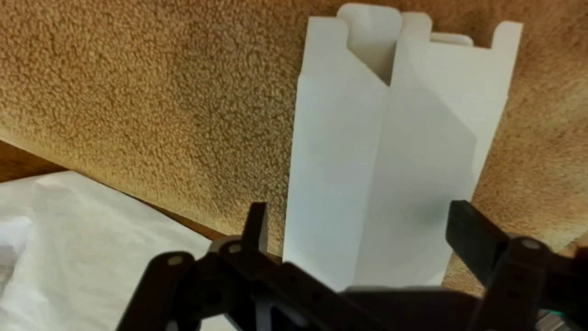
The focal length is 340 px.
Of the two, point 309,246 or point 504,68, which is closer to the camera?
point 504,68

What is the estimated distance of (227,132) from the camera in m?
0.166

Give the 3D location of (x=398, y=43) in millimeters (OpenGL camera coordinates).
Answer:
(43, 53, -144)

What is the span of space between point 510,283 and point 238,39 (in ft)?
0.440

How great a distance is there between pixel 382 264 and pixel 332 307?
107 millimetres

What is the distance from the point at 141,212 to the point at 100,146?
0.137 feet

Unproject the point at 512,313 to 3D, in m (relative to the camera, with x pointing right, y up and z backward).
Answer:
(0.049, -0.033, -0.077)

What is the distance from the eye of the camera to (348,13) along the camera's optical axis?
14.5cm

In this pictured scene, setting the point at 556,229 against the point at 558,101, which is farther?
the point at 556,229

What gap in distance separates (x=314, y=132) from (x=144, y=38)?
0.281ft

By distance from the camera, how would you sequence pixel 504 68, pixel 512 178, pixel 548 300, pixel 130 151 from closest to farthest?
pixel 548 300 → pixel 504 68 → pixel 130 151 → pixel 512 178

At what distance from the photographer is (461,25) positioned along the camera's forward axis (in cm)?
15.5

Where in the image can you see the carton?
[335,161]

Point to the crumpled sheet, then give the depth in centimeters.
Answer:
[106, 257], 19.2 centimeters

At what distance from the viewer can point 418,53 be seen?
144 millimetres

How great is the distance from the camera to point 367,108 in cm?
15.1

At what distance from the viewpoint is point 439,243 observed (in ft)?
0.584

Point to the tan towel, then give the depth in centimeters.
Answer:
(206, 101), 15.9 centimeters

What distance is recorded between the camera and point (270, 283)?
3.54 inches

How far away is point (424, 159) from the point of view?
0.521 ft
